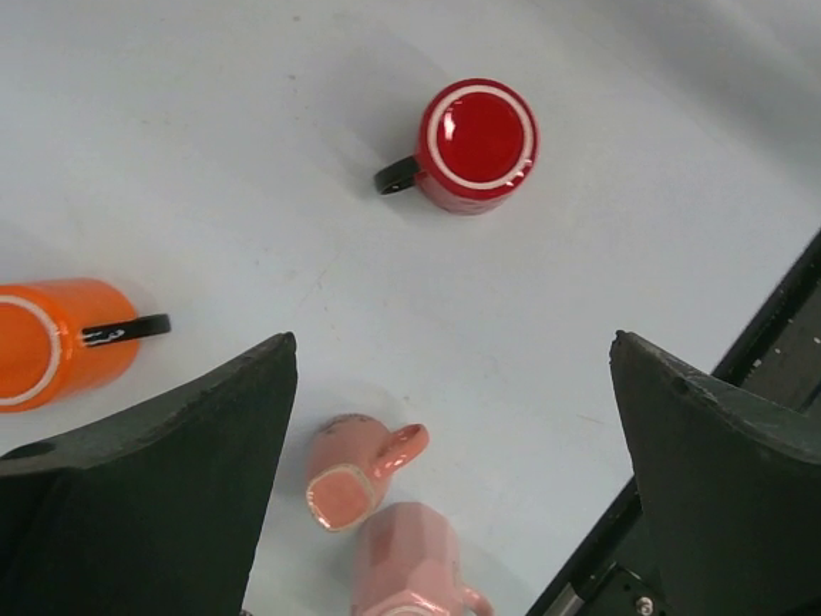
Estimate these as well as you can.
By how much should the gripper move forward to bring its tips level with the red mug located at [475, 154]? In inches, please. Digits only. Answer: 8.6
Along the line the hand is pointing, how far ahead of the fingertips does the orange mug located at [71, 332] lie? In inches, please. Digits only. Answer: 4.7
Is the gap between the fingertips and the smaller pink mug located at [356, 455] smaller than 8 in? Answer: Nope.
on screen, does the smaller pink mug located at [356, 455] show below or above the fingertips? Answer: Below.
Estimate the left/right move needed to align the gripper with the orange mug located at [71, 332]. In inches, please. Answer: left 9.7
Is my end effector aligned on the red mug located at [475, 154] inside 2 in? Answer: Nope.
